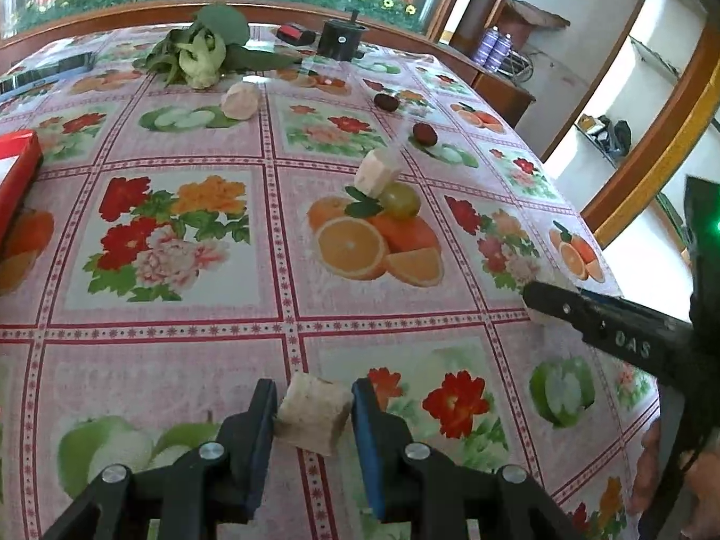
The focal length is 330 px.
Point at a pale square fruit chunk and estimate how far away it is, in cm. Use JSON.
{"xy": [315, 422], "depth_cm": 10.5}
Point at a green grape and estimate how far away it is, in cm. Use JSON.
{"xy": [400, 198], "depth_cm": 19.7}
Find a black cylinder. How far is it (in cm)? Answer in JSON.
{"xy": [341, 39], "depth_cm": 36.0}
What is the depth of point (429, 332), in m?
0.167
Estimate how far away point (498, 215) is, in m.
0.251
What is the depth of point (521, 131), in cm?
123.4
